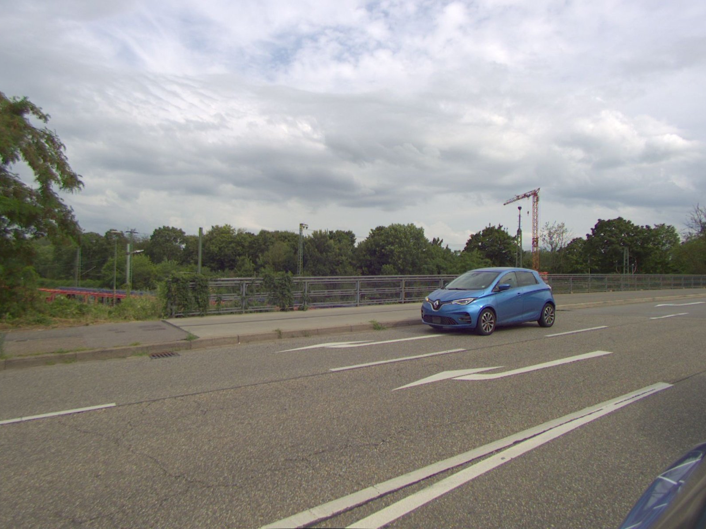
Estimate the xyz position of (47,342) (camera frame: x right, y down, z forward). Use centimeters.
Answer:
(-577, 142, 788)

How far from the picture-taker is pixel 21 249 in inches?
418

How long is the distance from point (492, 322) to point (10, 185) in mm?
12206

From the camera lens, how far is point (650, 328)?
11.2 meters

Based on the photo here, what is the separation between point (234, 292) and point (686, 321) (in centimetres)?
1256

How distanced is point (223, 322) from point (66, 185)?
4697mm

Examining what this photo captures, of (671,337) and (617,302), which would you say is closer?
(671,337)

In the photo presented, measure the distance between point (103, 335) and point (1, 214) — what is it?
13.0 ft

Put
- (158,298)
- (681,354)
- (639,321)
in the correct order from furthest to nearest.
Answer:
(158,298) > (639,321) > (681,354)

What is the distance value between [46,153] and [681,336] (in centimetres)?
1409

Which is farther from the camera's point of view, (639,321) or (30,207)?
(639,321)

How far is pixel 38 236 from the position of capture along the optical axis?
10.5 meters

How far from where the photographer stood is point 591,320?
507 inches

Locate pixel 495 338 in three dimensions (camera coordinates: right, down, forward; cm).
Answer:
(297, 151, 951)

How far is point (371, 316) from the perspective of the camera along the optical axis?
12167 millimetres

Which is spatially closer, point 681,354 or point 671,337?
point 681,354

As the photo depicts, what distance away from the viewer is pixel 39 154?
881 centimetres

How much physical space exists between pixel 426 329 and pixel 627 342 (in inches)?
162

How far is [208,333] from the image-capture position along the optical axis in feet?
30.1

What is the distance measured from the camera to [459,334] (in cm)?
1007

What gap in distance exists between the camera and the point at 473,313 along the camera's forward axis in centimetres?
1013

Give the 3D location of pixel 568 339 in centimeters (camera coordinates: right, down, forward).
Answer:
(443, 150, 947)

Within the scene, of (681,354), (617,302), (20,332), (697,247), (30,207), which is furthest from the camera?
(697,247)
